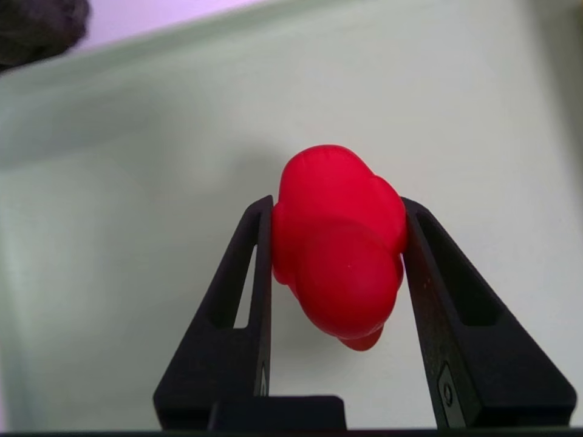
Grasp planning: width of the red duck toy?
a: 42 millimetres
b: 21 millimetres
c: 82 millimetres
a
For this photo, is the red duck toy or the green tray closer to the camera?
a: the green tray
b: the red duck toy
b
